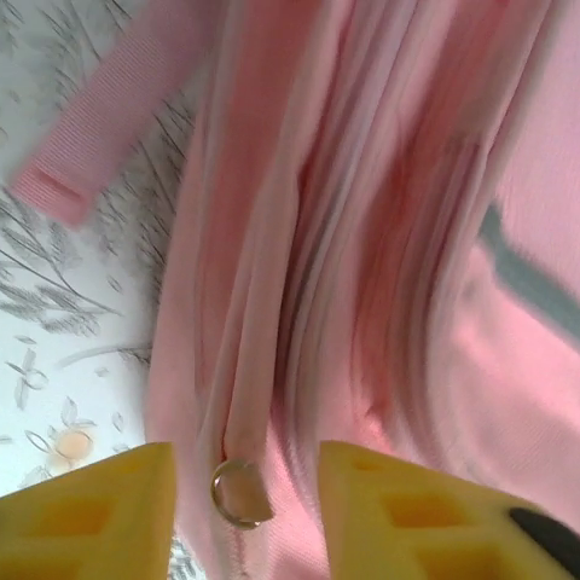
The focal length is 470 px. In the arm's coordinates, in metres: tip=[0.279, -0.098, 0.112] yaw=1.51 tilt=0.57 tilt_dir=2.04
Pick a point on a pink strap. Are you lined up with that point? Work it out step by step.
Pink strap: at (155, 59)
Where the gripper would land: (119, 342)
Error right in the image ≈ 0.018 m
Error up in the image ≈ 0.103 m
Image right, in the arm's axes = (cos(yaw), sin(yaw)) = (cos(1.51), sin(1.51)) = (0.061, 0.998)
Image up, in the arm's axes = (-sin(yaw), cos(yaw)) = (-0.998, 0.061)
Move = error right * image right + error up * image up = 0.018 * (0.061, 0.998) + 0.103 * (-0.998, 0.061) = (-0.102, 0.024) m
Target = tip + move = (0.279, -0.098) + (-0.102, 0.024) = (0.177, -0.074) m
Length of the move = sqrt((-0.102)^2 + 0.024^2) = 0.105 m
Lined up (within 0.02 m)? 0.105 >= 0.02, so no
